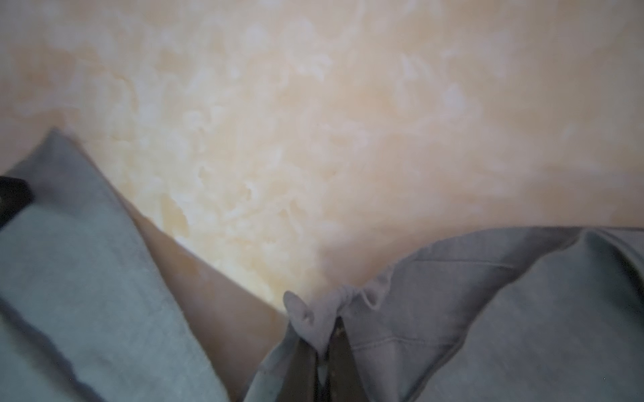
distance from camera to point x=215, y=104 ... 135 mm
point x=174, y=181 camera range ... 136 mm
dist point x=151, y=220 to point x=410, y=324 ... 155 mm
